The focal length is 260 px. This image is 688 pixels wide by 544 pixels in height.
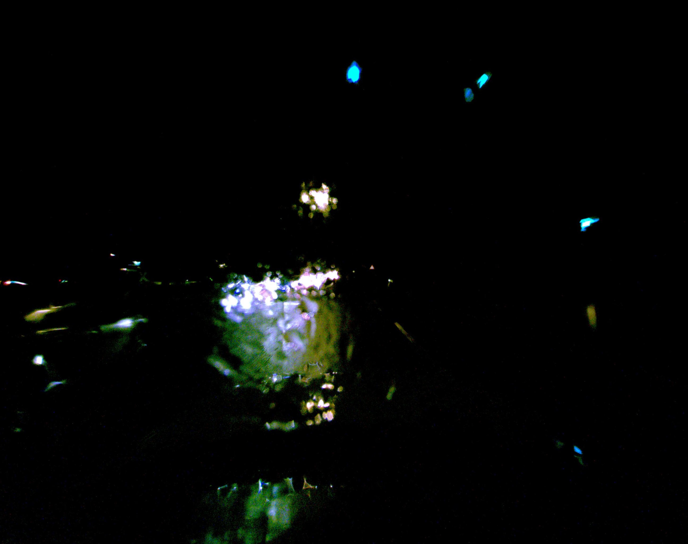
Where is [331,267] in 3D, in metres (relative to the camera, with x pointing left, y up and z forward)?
(1.75, 0.33, 25.50)

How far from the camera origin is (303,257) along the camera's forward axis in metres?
25.3

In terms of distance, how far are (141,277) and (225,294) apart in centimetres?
709

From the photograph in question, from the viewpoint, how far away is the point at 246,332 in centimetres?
723

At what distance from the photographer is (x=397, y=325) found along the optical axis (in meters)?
7.90

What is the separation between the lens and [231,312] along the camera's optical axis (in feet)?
37.7

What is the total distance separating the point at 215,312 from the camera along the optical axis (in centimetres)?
1163

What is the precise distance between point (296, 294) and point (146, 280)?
963cm

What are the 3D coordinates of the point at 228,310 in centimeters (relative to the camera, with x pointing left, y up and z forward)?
(565, -186, 1205)

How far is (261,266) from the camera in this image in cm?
1736

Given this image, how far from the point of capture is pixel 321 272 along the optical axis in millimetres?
25555

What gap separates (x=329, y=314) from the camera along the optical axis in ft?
33.3

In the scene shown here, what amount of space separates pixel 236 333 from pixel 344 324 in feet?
10.3

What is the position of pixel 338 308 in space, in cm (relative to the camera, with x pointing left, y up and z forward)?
(46, -173, 1196)

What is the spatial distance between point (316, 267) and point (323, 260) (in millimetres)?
924

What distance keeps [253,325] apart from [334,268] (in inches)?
700

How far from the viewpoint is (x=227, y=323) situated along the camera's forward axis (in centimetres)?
866
